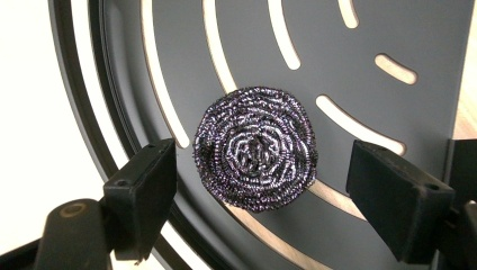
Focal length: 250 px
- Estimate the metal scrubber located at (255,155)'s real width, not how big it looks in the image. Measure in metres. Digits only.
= 0.055
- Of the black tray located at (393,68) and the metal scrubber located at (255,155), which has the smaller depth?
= metal scrubber
